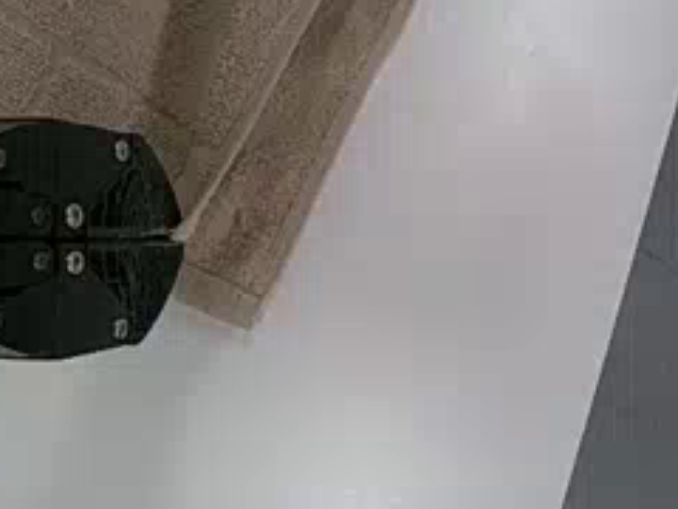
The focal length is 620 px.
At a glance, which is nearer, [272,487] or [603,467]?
[272,487]

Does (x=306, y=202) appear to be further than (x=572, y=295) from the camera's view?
No

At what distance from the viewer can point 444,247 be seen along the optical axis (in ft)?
1.030

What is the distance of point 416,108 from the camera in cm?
30.7

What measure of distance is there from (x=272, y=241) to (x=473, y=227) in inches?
4.43

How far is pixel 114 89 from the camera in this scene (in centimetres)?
23.9

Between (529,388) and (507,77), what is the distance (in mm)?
173

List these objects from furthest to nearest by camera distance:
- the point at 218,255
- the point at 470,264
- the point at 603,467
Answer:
the point at 603,467 > the point at 470,264 > the point at 218,255

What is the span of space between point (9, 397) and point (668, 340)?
1.669 m

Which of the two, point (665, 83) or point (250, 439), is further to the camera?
point (665, 83)

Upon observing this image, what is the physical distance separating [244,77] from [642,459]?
1.618 meters

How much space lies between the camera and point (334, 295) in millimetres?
289

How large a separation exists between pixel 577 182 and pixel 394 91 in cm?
13.0

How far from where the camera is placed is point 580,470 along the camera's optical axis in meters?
1.429

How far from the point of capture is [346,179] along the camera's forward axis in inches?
11.46

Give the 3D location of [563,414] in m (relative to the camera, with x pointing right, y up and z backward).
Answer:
(0.130, -0.092, -0.346)

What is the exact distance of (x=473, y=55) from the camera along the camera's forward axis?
1.053 ft

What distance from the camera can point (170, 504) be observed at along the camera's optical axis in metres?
0.258

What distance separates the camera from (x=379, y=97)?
29.9 cm

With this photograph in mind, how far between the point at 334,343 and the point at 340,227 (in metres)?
0.054

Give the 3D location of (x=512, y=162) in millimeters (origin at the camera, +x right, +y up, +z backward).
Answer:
(96, 51, -332)

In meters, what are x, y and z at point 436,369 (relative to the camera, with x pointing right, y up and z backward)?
(0.050, -0.058, -0.312)

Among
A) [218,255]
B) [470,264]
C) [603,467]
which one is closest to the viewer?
[218,255]
